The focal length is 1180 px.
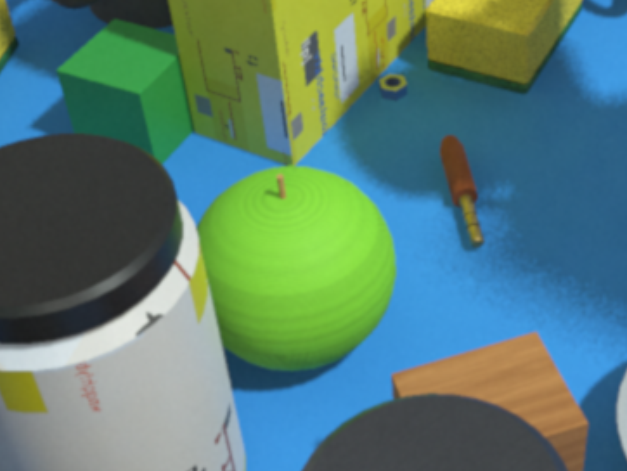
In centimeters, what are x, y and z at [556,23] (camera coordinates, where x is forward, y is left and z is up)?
(60.4, -12.6, 11.1)

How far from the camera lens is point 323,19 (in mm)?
544

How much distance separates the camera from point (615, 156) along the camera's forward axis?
0.553m

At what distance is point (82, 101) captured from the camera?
56.7 cm

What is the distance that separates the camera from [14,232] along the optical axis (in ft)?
1.130

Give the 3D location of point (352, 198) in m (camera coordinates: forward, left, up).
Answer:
(0.448, -0.015, 0.014)

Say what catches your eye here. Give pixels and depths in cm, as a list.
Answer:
- jar (82, 352): 33.4 cm
- plug (461, 186): 53.0 cm

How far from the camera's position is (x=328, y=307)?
16.98 inches

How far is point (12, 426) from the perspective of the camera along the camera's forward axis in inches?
13.93

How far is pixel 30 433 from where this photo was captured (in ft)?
1.162

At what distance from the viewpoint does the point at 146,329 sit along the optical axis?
34.0 centimetres
